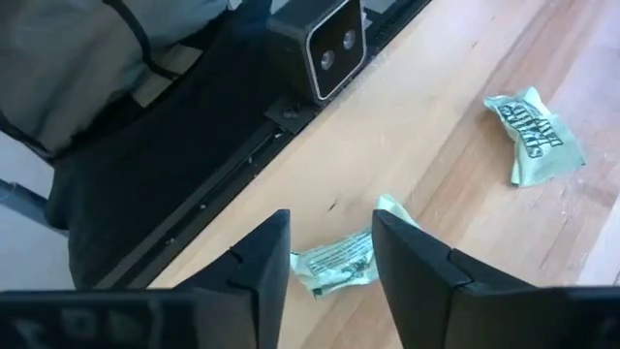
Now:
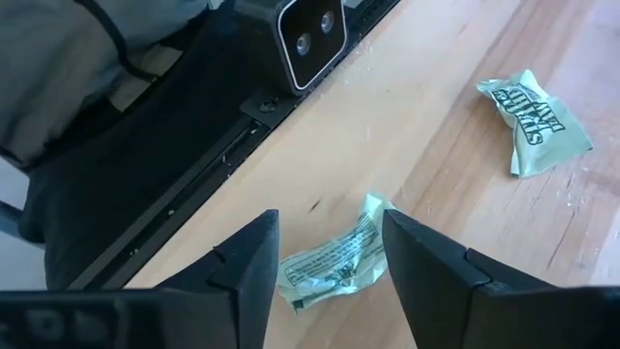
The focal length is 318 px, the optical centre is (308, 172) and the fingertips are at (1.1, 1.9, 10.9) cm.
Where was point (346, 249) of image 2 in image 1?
[360, 245]
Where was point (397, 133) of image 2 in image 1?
[409, 141]
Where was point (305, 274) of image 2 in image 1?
[324, 266]
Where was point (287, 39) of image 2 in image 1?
[314, 56]
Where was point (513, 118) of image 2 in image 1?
[516, 133]
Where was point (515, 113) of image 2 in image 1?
[518, 128]
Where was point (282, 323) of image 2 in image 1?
[302, 308]
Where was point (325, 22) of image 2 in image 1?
[347, 40]
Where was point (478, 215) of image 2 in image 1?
[479, 219]
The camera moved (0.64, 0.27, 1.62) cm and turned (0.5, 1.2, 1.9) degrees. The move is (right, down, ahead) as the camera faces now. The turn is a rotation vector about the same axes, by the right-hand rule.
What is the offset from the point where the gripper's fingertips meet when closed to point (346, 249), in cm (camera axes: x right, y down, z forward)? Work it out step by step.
Same point in image 1: (360, 245)
Lens distortion: small
Corrected for the turn = (360, 245) rotated by (-0.5, -1.2, -1.9) degrees = (356, 246)
Shift in x = 356 - 346 = 10 px
Pixels from centre = 356 - 308 = 48 px
Depth = (focal length · move right - pixels from centre · move ahead) / shift = (318 · 0.64 - 48 · 1.62) / 10 = (203.52 - 77.76) / 10 = 125.76 / 10 = 12.6 cm
Right of the camera = (x - centre x) · depth / focal length = (346 - 308) · 12.6 / 318 = 1.5 cm
Down from the camera = (y - centre y) · depth / focal length = (249 - 172) · 12.6 / 318 = 3.1 cm
Offset = (right, down, depth) - fingertips = (1.5, 3.1, 12.6) - (1.1, 1.9, 10.9) = (0.4, 1.2, 1.7) cm
Between the fingers? maybe
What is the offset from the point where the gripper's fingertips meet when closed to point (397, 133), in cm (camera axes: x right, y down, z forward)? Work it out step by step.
Same point in image 1: (409, 141)
Lens distortion: small
Corrected for the turn = (409, 141) rotated by (-0.5, -1.2, -1.9) degrees = (401, 141)
Shift in y = 141 - 133 = 8 px, too small to triangulate
Depth ≈ 15.2 cm
Right of the camera = (x - centre x) · depth / focal length = (397 - 308) · 15.2 / 318 = 4.3 cm
Down from the camera = (y - centre y) · depth / focal length = (133 - 172) · 15.2 / 318 = -1.9 cm
Offset = (right, down, depth) - fingertips = (4.3, -1.9, 15.2) - (1.1, 1.9, 10.9) = (3.2, -3.8, 4.3) cm
Between the fingers? no
